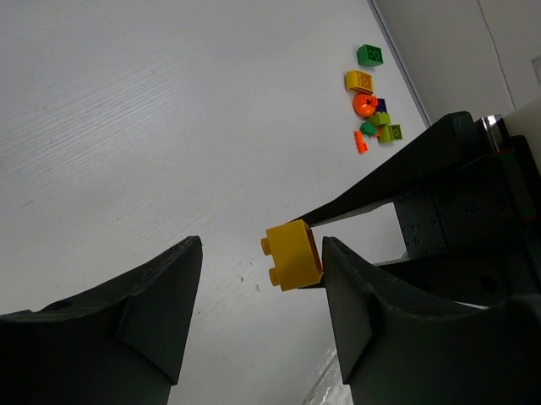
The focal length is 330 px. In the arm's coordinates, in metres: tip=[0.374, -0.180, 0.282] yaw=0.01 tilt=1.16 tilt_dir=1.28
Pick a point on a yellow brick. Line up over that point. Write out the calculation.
Yellow brick: at (290, 242)
Spot straight below the gripper: (134, 256)
Gap right in the image ≈ 0.018 m
Gap up in the image ≈ 0.001 m
Image right, in the arm's axes = (cos(yaw), sin(yaw)) = (cos(0.01), sin(0.01)) = (1.000, 0.010)
Image up, in the arm's axes = (-sin(yaw), cos(yaw)) = (-0.010, 1.000)
Move = gap right × image right + gap up × image up = 0.018 × (1.000, 0.010) + 0.001 × (-0.010, 1.000) = (0.018, 0.001) m
Goal = tip + move = (0.374, -0.180) + (0.018, 0.001) = (0.392, -0.179) m
Distance to move = √(0.018² + 0.001²) = 0.018 m
Lined up already (within 0.02 m)? 0.018 < 0.02, so yes
